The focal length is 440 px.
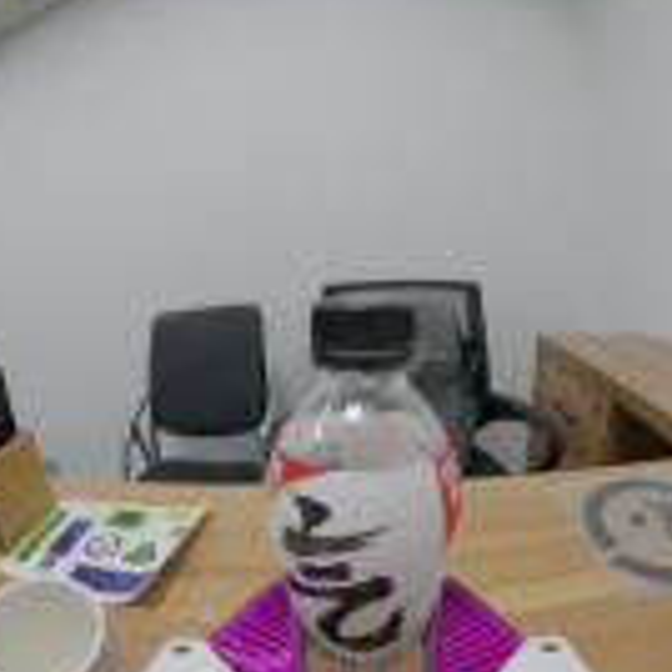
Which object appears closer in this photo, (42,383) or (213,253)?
(213,253)

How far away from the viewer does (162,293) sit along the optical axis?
1.49m

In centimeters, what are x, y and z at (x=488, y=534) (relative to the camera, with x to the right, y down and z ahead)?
(12.8, 16.2, 32.4)

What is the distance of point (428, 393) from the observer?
966 mm

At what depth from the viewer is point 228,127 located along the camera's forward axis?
1.38 m

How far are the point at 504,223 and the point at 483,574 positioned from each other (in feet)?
4.43

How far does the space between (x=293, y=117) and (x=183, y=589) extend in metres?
1.44

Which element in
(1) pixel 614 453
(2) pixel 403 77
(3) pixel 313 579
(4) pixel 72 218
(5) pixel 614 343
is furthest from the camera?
(4) pixel 72 218

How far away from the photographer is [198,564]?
12.07 inches

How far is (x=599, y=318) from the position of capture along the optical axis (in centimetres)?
143.8

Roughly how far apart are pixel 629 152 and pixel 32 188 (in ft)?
7.46

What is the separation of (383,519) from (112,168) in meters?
1.72

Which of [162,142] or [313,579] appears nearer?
[313,579]

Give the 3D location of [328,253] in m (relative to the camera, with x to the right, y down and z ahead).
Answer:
(-0.027, -0.280, 1.456)

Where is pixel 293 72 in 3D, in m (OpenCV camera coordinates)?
(-0.164, -0.941, 1.336)

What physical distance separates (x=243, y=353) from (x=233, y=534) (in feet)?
3.02

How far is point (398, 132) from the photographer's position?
1369 millimetres

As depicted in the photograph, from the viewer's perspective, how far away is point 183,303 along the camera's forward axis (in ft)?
4.93

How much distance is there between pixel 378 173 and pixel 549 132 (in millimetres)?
652

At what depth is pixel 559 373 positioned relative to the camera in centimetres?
98.2

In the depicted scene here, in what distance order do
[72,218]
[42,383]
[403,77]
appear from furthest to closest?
[42,383], [72,218], [403,77]

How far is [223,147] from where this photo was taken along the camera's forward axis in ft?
4.58

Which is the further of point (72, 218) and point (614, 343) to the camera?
point (72, 218)
